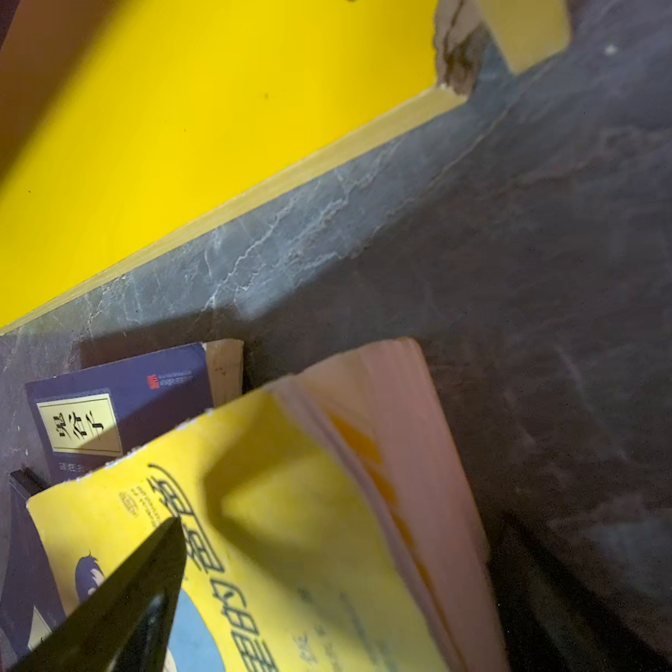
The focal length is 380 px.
If the yellow book at (311,603) and the navy book at (101,409) traded places in a tray, with the navy book at (101,409) moving to where the yellow book at (311,603) is, which way in the image would the navy book at (101,409) move, right or left? right
If I tell you to grab whichever is farther left in the image, which do you take, the navy book at (101,409) or the yellow book at (311,603)? the navy book
If you cropped rows off the bottom of the photo one at a time, which of the yellow book at (311,603) or the navy book at (101,409) would disappear first? the yellow book
